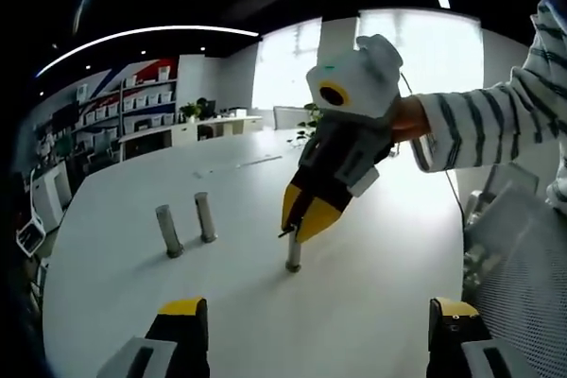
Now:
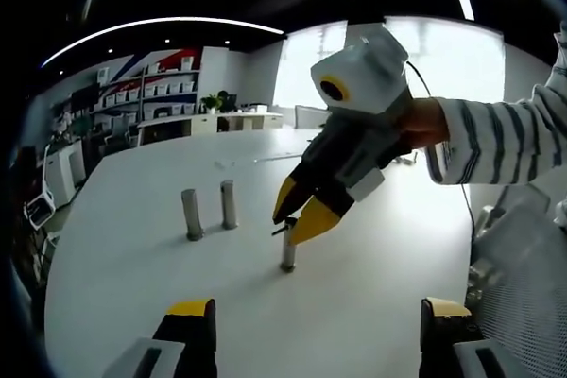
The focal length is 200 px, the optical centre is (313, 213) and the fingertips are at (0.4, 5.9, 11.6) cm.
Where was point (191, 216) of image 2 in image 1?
[168, 233]
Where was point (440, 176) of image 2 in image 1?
[427, 165]
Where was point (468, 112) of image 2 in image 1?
[446, 105]
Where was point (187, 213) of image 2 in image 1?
[163, 229]
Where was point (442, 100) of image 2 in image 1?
[422, 96]
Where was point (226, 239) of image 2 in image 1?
[206, 253]
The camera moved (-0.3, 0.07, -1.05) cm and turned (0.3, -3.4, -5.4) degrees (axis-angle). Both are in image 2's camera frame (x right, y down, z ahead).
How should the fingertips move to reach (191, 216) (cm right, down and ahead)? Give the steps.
In image 1: (168, 233)
Lens distortion: too large to triangulate
Estimated depth ≈ 21.6 cm
Right of the camera ≈ -15.3 cm
Down from the camera ≈ 0.4 cm
From the fingertips = (right, down, depth) − fingertips = (-15.3, 0.4, 21.6) − (0.4, 5.9, 11.6) = (-15.7, -5.5, 10.0) cm
If I closed now, would that point be between the fingertips? no
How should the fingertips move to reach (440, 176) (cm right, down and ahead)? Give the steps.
In image 1: (427, 165)
Lens distortion: too large to triangulate
Estimated depth ≈ 17.6 cm
Right of the camera ≈ 13.3 cm
Down from the camera ≈ -3.9 cm
From the fingertips = (right, down, depth) − fingertips = (13.3, -3.9, 17.6) − (0.4, 5.9, 11.6) = (12.9, -9.8, 6.0) cm
If I closed now, would that point be between the fingertips? no
